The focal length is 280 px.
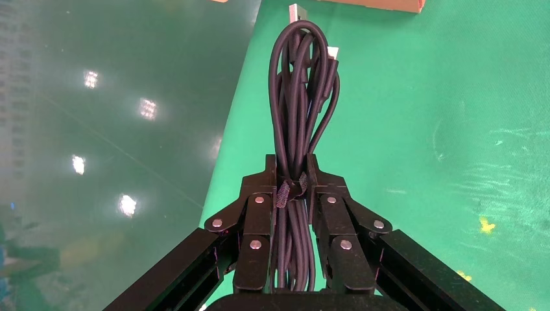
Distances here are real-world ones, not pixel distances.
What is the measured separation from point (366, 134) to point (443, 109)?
0.080 meters

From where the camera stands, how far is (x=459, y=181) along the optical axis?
281 millimetres

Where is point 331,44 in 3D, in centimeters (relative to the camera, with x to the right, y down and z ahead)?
(6.5, -13.5, 33.1)

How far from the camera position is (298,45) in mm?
150

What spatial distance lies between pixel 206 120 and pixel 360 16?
0.256m

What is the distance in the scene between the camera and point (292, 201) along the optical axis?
15.7 centimetres

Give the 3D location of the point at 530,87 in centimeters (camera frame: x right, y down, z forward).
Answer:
(22.6, -6.4, 24.8)

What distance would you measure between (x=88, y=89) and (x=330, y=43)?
1.702 ft

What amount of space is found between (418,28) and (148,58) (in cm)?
41.9

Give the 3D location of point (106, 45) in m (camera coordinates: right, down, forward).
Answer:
(-0.327, -0.221, 0.541)

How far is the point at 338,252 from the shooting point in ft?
0.294

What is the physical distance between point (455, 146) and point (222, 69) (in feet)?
1.024

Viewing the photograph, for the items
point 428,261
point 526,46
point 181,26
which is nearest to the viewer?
point 428,261

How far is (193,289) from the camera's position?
9.1cm

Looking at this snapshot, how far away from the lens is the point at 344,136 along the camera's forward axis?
33.3 cm

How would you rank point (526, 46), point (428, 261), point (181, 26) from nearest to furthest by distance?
point (428, 261), point (526, 46), point (181, 26)

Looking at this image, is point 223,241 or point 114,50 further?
point 114,50

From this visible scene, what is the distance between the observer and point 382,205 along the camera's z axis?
31.9 cm

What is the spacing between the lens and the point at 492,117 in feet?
0.863

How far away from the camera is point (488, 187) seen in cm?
27.0

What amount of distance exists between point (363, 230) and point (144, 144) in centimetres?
49.5

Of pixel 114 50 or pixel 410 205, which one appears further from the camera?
pixel 114 50

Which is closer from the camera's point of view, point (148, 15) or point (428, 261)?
point (428, 261)
